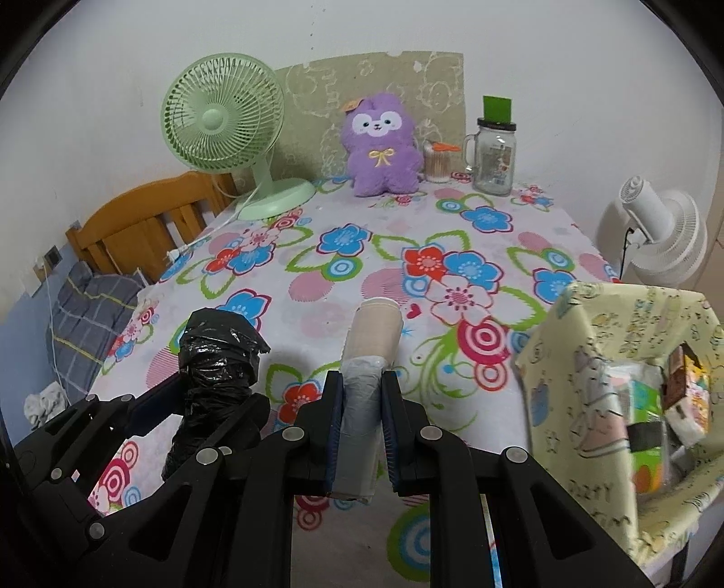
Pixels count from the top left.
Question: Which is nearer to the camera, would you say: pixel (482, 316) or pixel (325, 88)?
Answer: pixel (482, 316)

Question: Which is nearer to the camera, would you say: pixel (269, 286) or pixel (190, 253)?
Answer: pixel (269, 286)

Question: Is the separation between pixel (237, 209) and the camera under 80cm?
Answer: Yep

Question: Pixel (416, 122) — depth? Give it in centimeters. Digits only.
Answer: 48.8

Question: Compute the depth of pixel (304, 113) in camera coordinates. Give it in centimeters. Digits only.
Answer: 49.1

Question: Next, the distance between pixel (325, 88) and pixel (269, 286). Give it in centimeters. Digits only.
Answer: 45.4

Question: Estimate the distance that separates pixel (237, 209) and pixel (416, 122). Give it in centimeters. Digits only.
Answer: 42.1

